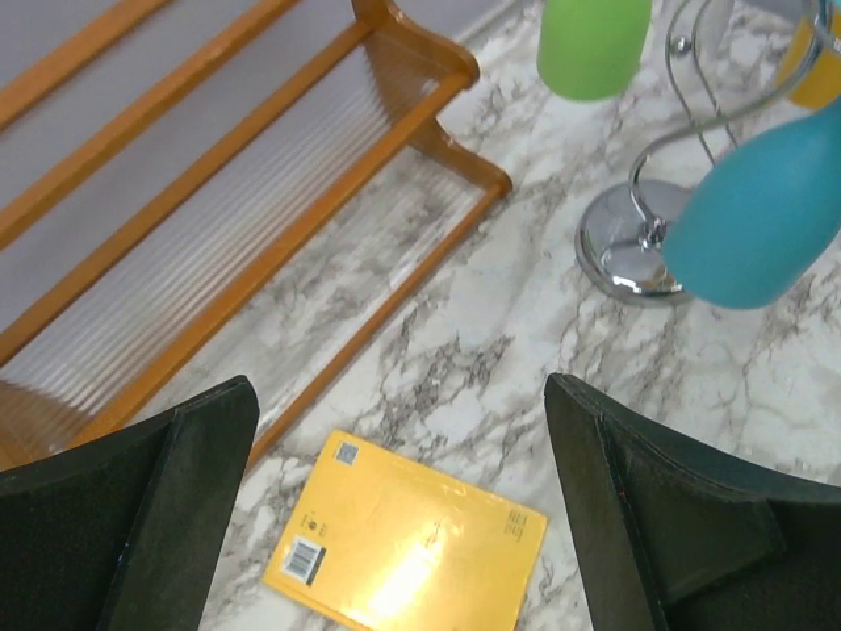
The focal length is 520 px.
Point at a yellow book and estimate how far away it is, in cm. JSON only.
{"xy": [392, 544], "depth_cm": 45.1}
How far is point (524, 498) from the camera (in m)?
0.47
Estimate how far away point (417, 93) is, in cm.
53.9
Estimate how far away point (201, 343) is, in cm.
39.1
